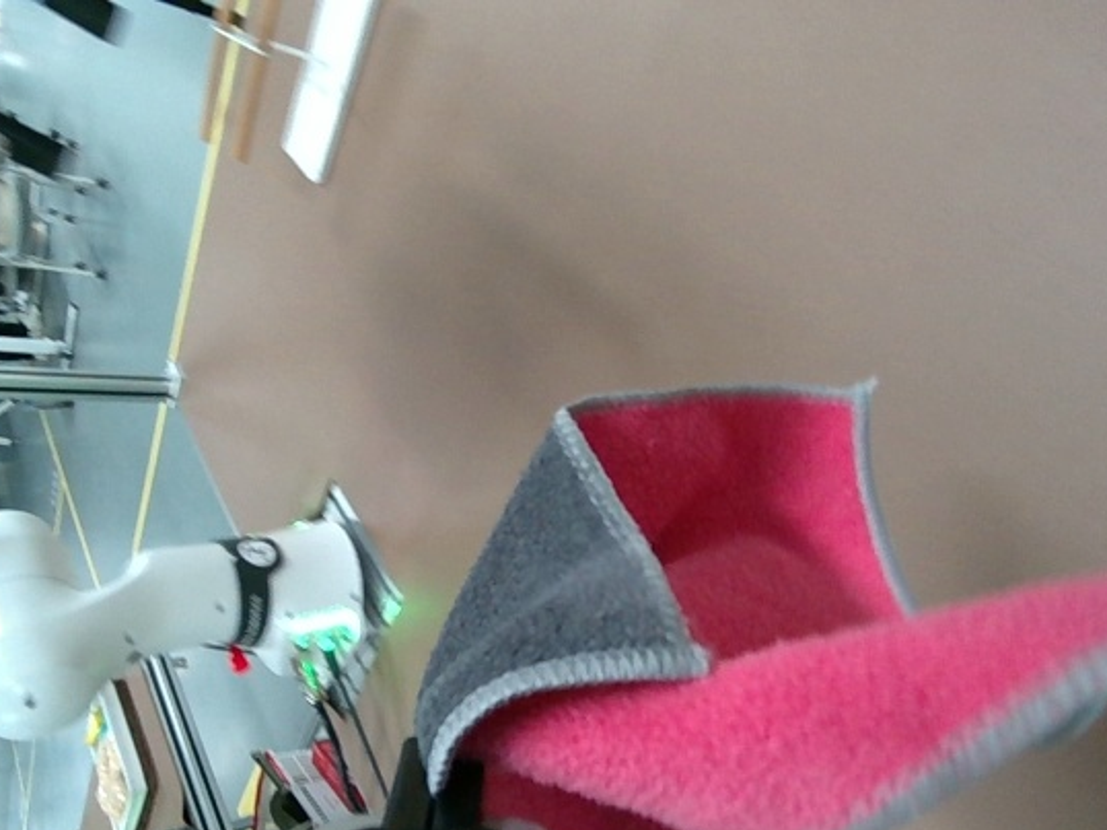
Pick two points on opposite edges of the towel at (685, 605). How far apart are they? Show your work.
Real span: about 9.7 cm
Opposite edges: (509, 505), (981, 775)
Span in pixels = sqrt((981 - 509)^2 + (775 - 505)^2) = 544 px
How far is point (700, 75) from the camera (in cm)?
55.2
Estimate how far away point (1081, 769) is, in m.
0.395
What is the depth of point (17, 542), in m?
0.728
